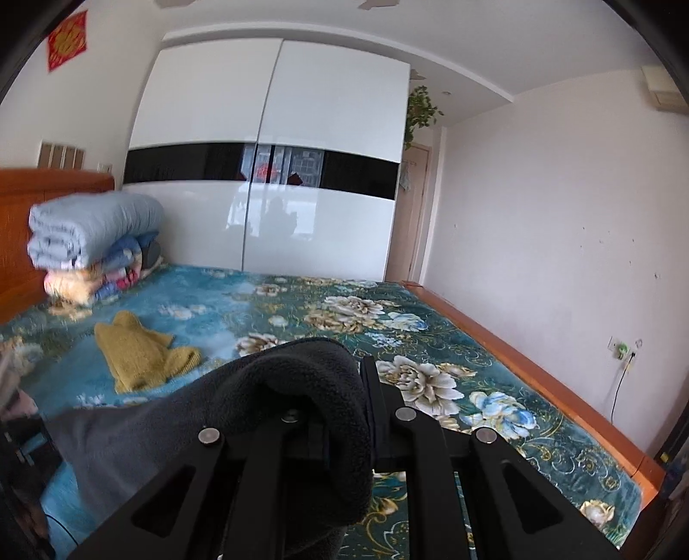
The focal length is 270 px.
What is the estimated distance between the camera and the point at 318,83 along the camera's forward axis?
139.5cm

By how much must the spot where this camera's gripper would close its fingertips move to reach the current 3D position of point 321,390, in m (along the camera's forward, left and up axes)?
(-0.051, 0.008, 0.008)

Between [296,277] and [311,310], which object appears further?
[296,277]

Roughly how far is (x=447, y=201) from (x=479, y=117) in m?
1.149

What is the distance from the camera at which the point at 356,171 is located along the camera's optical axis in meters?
1.669

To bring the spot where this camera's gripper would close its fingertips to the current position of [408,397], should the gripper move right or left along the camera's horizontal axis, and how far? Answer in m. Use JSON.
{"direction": "right", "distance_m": 0.146}

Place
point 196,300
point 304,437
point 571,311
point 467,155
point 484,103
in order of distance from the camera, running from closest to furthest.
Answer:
point 304,437, point 196,300, point 571,311, point 484,103, point 467,155

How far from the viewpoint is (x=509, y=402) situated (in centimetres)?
54.1

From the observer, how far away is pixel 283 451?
0.209 ft

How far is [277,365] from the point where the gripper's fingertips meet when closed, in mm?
54

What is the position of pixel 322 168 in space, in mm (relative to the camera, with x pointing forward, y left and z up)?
(1623, 142, 856)

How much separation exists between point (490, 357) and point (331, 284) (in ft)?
2.980

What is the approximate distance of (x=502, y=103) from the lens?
1743 millimetres

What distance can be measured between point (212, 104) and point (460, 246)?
269.0cm

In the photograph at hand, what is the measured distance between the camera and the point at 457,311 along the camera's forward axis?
3.999 feet

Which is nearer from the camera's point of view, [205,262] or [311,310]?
[311,310]

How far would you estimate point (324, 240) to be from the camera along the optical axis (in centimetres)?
177.3

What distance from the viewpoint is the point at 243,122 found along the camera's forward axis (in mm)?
1400

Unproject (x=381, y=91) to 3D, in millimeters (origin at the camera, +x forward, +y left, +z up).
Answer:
(1490, -274, 1489)

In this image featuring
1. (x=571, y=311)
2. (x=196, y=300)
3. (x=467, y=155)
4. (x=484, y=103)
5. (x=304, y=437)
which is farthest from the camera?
(x=467, y=155)

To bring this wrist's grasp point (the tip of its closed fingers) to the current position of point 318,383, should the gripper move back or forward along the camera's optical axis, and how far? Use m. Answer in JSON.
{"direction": "back", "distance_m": 0.050}

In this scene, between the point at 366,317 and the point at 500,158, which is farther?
the point at 500,158

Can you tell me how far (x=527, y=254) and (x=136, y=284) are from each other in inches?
103.34

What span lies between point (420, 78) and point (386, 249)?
66.92 inches

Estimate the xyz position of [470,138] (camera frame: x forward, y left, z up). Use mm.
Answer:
(2366, -1438, 1791)

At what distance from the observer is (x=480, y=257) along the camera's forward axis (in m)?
2.349

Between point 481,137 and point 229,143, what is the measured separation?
8.082 feet
